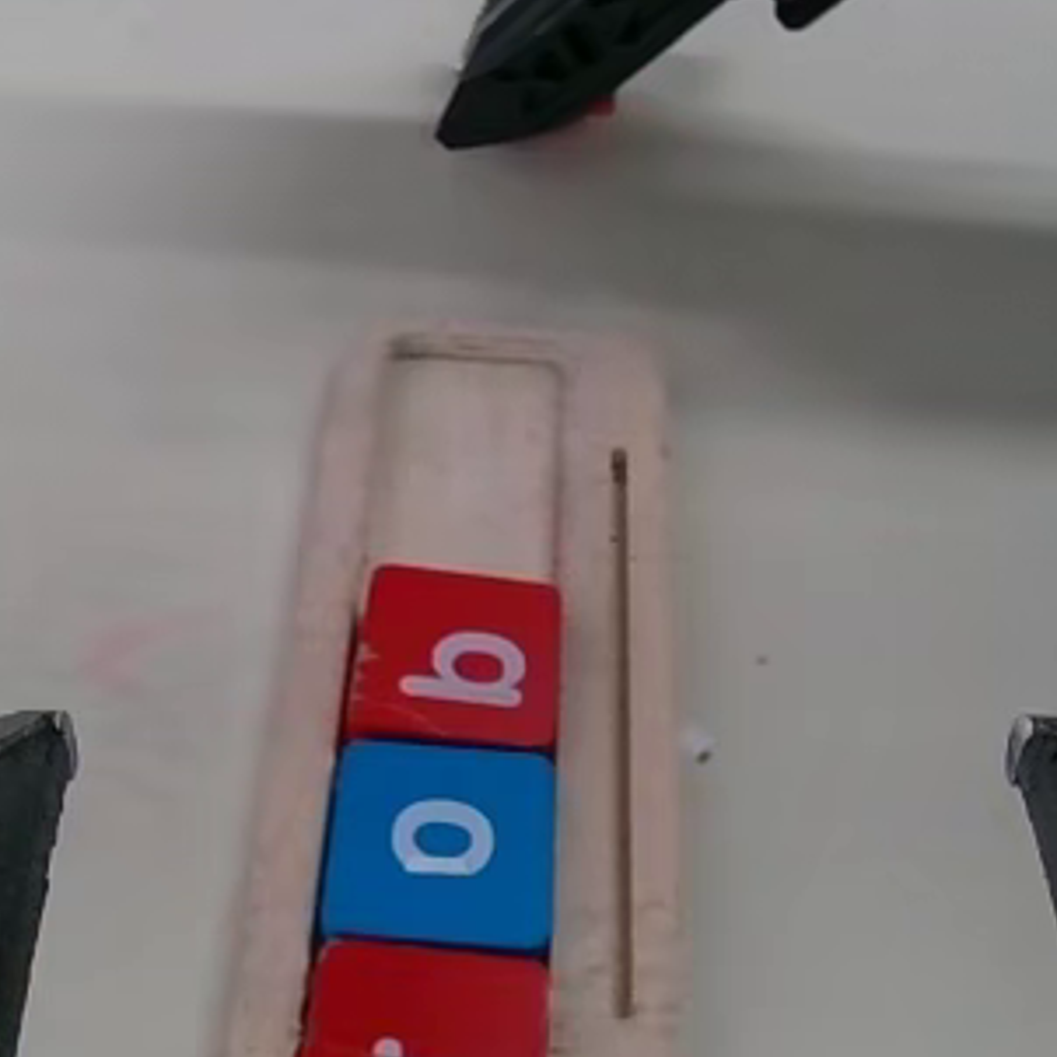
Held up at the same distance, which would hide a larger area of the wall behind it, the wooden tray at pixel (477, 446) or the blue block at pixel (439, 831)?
The wooden tray.

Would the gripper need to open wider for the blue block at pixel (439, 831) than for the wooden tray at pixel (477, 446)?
No.

